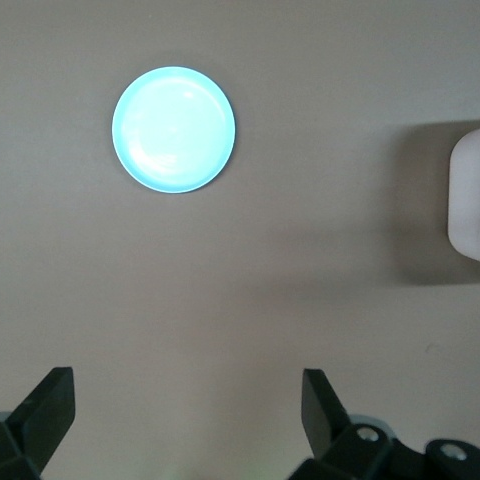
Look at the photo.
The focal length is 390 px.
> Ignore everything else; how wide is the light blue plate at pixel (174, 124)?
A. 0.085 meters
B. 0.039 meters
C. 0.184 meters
C
